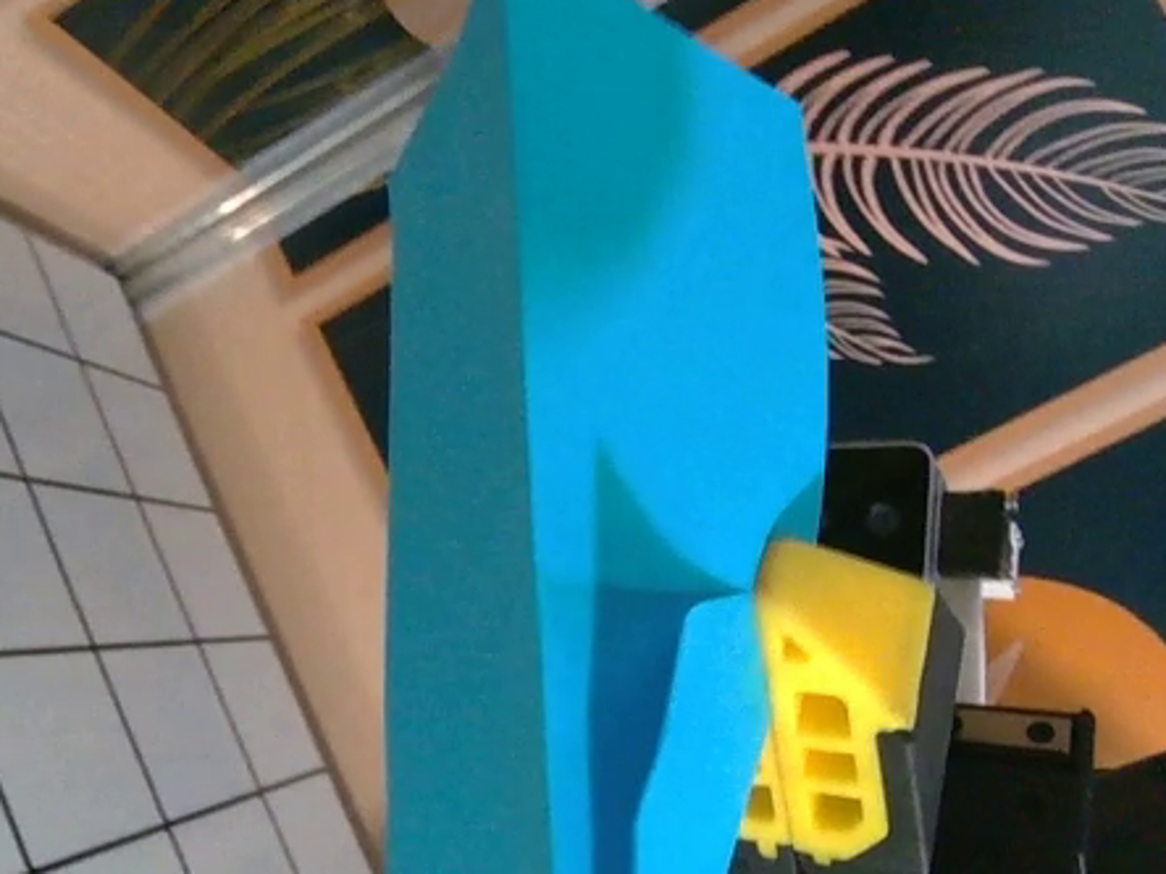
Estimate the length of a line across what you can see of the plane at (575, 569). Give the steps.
Physical span ≈ 6.3 cm
Endpoints: (390, 568), (755, 571)
Span in pixels = √((755 − 390)² + (571 − 568)²) = 365 px
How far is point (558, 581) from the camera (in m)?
0.14
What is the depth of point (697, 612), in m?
0.17
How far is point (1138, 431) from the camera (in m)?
0.66
